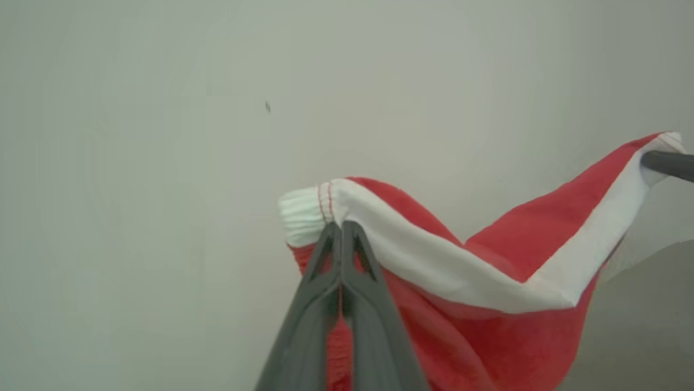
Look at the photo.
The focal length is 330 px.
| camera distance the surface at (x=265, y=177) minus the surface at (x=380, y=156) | -51 millimetres |
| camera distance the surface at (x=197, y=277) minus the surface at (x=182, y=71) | 42 millimetres |
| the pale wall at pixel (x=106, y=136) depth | 247 millimetres |
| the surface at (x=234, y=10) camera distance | 268 millimetres |
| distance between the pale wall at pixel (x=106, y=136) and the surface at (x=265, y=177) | 130 millimetres |
